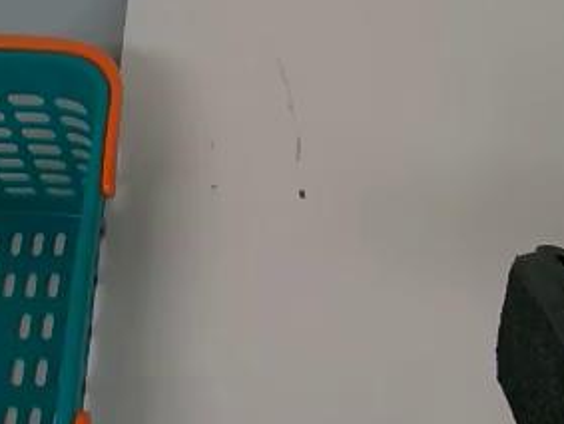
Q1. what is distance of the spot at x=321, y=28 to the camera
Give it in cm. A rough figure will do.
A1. 57 centimeters, roughly.

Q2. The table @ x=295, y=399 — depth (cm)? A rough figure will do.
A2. It's about 44 centimeters away.

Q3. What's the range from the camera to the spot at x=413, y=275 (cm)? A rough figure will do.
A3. Around 48 centimeters.

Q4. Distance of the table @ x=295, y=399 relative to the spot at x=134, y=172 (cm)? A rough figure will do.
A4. Estimated: 18 centimeters.

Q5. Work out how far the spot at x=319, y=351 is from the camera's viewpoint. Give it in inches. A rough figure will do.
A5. Maybe 18 inches.

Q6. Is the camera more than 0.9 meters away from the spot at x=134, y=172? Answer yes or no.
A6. no

